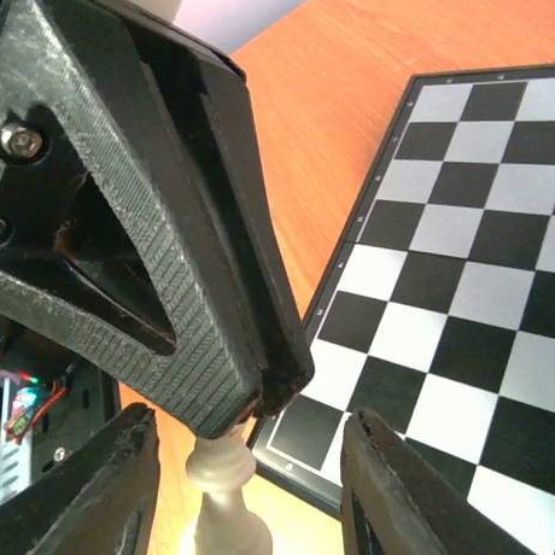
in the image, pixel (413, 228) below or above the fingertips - Above.
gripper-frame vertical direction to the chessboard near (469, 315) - Down.
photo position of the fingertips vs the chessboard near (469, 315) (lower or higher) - Lower.
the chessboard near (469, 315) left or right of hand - Right.
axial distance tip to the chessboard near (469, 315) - 123 millimetres.
